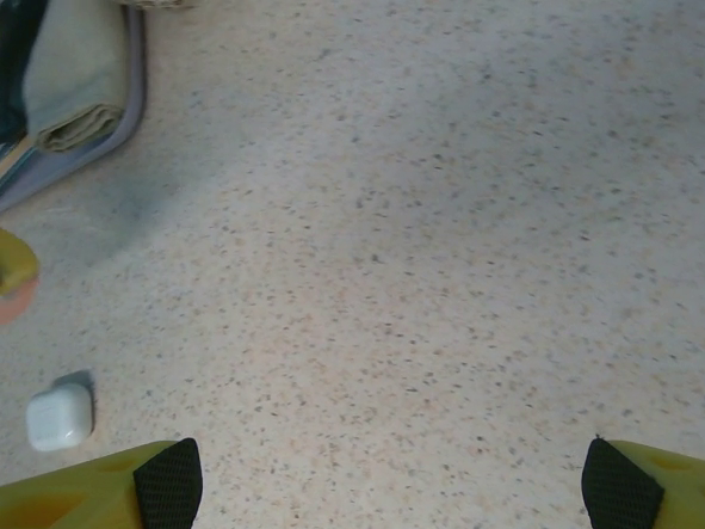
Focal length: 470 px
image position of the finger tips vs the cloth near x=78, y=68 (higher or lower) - lower
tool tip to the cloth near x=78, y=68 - 38 cm
